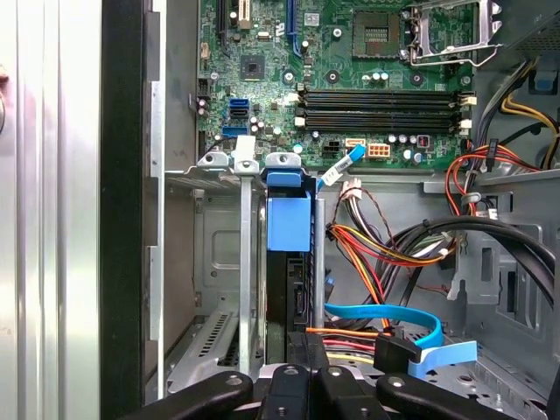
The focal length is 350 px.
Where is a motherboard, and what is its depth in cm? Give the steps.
Pixel: (313, 78)
Opposite edges: (199, 81), (471, 85)
Apparent size = √((471 - 199)² + (85 - 81)²) = 272 px
True size ≈ 24.2 cm
Distance from the camera = focal length × true size / apparent size = 350 × 24.2 / 272 = 31.1 cm
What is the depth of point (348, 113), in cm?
30.0
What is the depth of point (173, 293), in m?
0.248
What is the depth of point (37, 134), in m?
0.327
